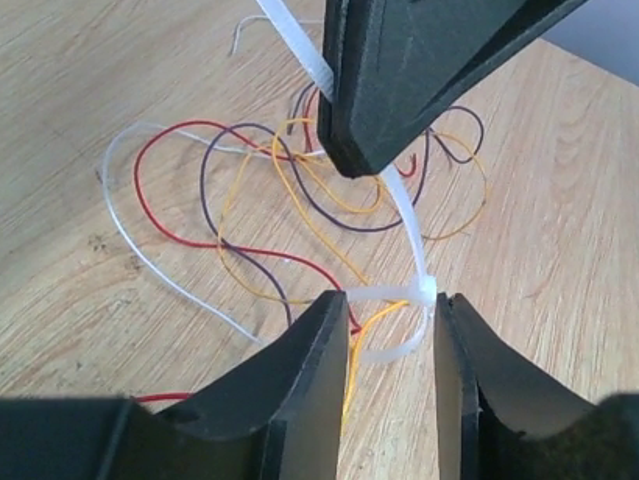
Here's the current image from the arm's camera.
true distance pixel column 558, row 86 to pixel column 162, row 3 (centimeters):
35
dist pixel column 340, row 449 to pixel column 622, row 134 (centimeters):
41
pixel column 622, row 134 range from camera (centimeters):
52
depth of pixel column 619, row 97 (centimeters):
56
